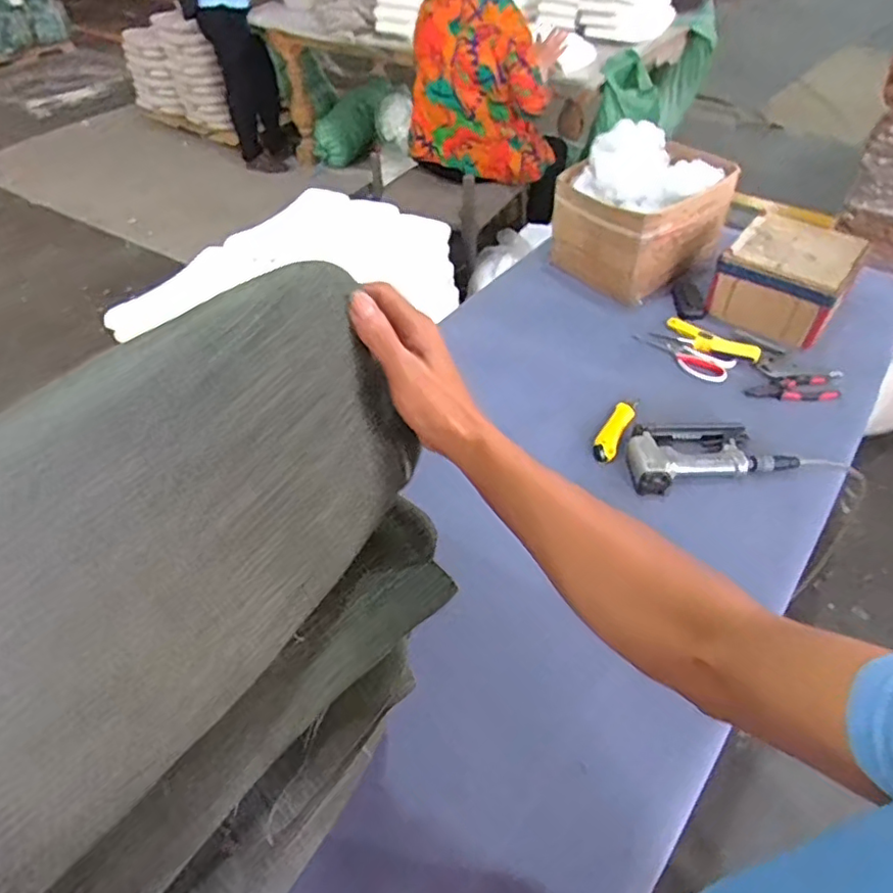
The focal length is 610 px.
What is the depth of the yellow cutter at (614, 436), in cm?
101.2
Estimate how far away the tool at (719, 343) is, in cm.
115.5
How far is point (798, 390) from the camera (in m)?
1.060
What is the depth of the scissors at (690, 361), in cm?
114.8
